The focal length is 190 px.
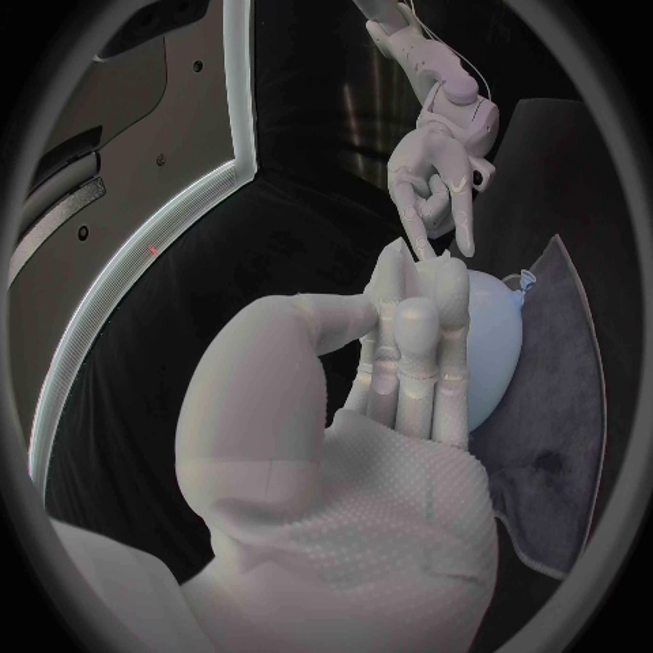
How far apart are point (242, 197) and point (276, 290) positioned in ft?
2.80

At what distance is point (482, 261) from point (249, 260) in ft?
3.55

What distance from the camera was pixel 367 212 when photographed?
1.19 m

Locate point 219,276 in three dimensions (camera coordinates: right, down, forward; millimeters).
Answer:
(-628, -236, 948)

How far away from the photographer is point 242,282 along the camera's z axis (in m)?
0.94

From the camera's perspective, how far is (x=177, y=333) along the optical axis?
2.585 ft

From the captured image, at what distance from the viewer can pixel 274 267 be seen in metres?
0.99

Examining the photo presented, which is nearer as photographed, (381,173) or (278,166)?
(381,173)

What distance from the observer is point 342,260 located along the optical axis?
103.1cm

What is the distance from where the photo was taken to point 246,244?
1.05 m

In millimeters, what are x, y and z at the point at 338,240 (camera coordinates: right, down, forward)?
(61, -434, 1092)

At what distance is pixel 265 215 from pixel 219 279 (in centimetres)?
50.3

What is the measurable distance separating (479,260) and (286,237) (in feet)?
3.36

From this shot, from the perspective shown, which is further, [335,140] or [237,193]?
[237,193]

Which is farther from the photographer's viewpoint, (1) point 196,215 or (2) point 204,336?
(1) point 196,215

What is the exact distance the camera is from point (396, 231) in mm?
1143

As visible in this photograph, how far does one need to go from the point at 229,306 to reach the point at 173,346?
0.35 m

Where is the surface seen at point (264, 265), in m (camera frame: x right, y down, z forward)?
(-0.362, -0.282, 0.994)

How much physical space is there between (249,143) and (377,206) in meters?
1.13

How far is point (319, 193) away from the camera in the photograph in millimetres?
1276

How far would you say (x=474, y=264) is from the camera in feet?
1.20
